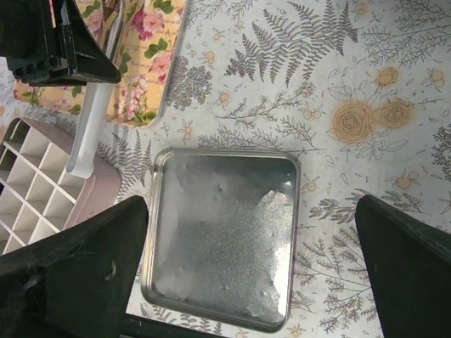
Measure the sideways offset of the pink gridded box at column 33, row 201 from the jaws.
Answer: It comes to 28.8 cm to the left.
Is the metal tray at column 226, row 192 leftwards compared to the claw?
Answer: yes
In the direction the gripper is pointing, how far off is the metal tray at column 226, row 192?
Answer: About 15.8 cm, forward only.
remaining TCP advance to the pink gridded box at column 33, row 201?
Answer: Roughly 18.2 cm.
